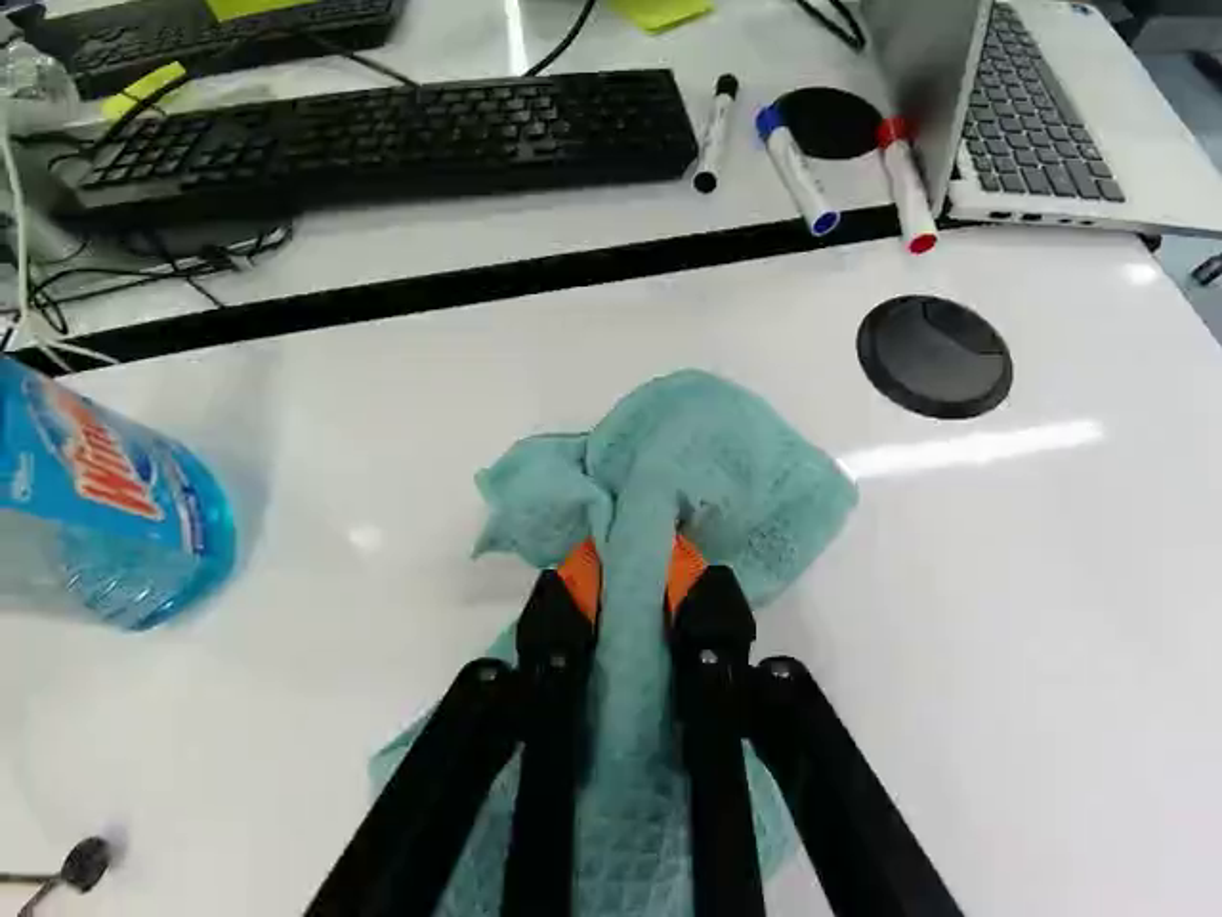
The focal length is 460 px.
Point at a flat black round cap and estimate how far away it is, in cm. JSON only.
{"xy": [936, 356], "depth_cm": 27.1}
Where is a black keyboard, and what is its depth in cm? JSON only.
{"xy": [382, 142], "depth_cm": 31.4}
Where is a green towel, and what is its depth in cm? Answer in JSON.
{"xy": [715, 447], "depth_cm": 17.8}
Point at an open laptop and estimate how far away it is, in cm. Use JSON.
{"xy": [1033, 127], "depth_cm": 32.6}
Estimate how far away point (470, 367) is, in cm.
28.1
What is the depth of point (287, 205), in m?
0.310
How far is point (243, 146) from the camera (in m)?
0.313
